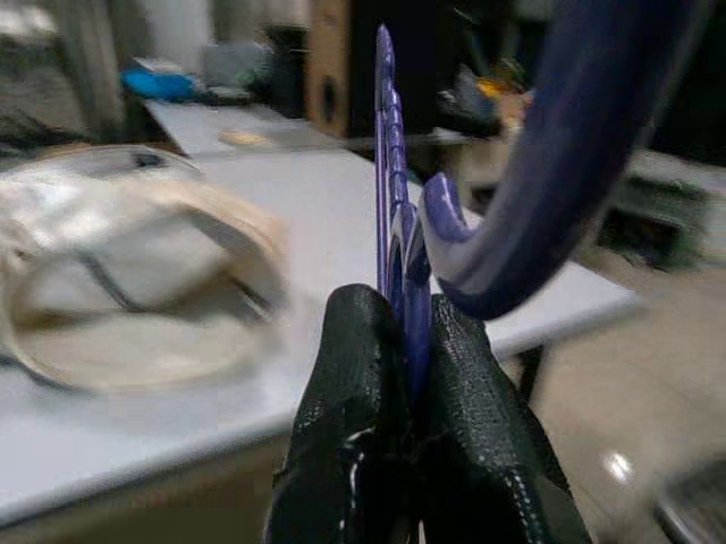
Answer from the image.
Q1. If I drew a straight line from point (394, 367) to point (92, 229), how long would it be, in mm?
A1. 298 millimetres

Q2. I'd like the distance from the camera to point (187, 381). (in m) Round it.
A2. 0.31 metres

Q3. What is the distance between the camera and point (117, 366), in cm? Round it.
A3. 32 centimetres

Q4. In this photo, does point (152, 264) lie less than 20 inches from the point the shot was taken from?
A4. yes

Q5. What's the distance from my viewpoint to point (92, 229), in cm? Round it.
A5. 30 centimetres

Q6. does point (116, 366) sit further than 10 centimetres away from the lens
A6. yes

